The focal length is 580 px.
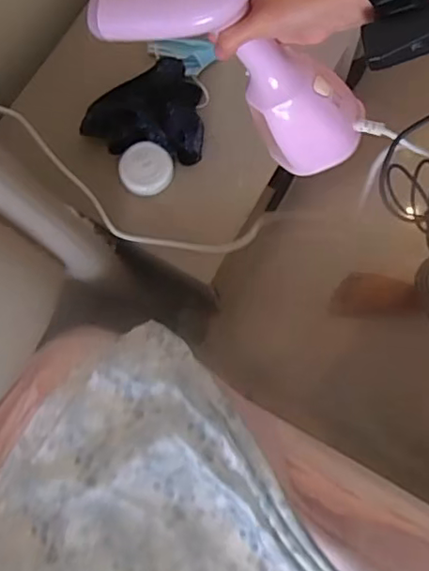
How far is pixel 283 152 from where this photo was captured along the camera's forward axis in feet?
1.962

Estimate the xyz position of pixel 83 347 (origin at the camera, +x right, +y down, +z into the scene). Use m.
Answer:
(-0.158, 0.067, 0.730)

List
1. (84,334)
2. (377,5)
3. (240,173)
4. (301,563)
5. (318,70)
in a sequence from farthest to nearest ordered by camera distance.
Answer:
(240,173), (84,334), (301,563), (318,70), (377,5)

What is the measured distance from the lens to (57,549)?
25.22 inches

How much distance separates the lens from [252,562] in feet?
2.147

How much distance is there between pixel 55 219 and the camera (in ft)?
1.968

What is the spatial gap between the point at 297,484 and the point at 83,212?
0.433 meters

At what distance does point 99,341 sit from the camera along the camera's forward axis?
73.9cm

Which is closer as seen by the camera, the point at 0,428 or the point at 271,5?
the point at 271,5

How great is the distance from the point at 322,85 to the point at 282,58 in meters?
0.051

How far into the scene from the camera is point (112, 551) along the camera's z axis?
639 millimetres

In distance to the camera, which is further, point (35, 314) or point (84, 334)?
point (84, 334)

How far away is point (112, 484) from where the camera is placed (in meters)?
0.648

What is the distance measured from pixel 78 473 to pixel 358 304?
706 mm

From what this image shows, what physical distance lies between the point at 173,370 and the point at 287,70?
351 mm

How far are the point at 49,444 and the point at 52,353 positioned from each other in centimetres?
10.5

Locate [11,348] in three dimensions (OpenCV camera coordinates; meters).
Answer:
(-0.216, 0.060, 0.648)

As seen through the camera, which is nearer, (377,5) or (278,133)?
(377,5)

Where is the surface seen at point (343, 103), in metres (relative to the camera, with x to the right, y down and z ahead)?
(0.131, -0.187, 0.568)

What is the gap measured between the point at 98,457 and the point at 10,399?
126 millimetres

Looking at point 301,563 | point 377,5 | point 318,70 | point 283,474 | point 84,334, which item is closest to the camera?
point 377,5

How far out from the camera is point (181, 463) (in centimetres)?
65.5

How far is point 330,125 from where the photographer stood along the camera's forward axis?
568mm
